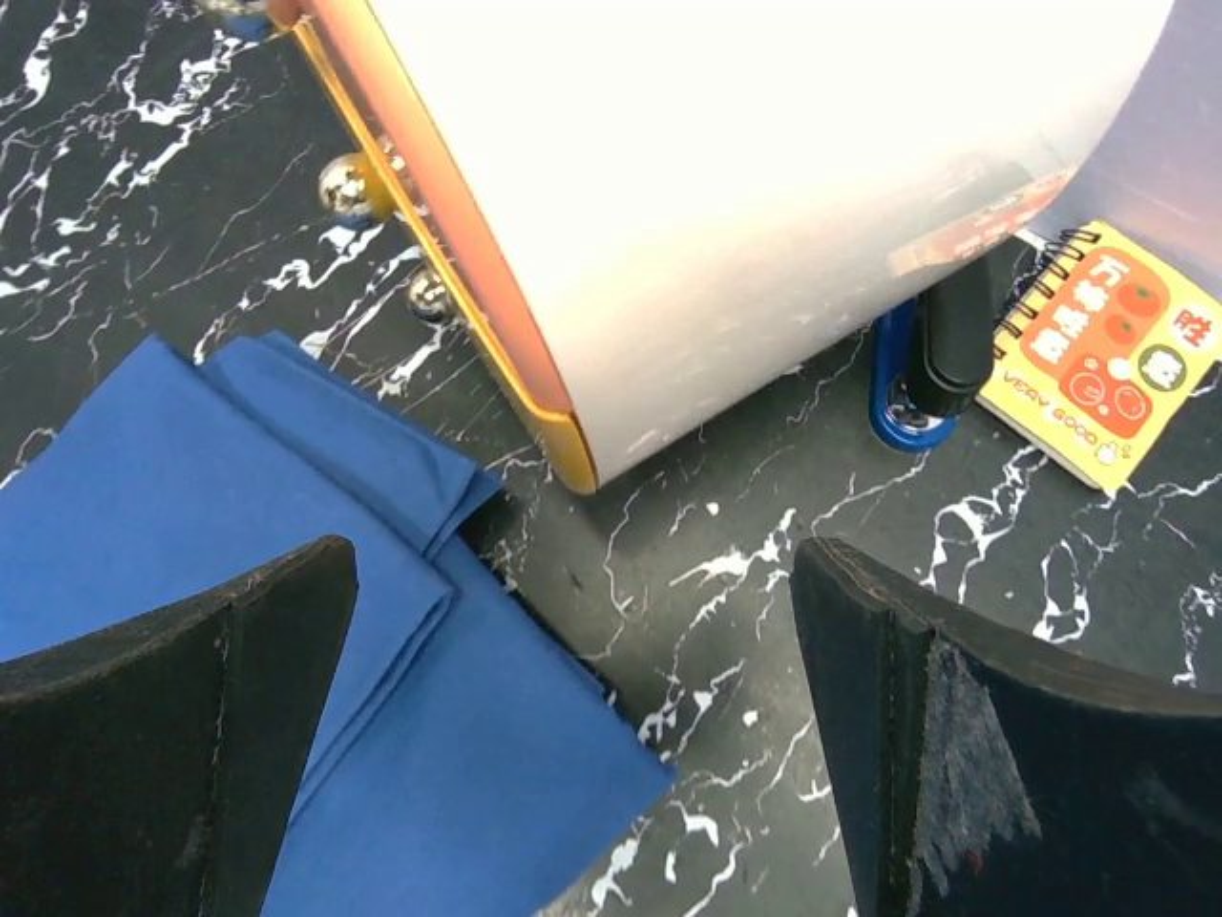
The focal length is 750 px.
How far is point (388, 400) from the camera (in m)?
0.360
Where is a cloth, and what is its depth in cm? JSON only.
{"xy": [472, 772], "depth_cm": 25.0}
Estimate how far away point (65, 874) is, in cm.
6.9
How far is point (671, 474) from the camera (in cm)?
34.2
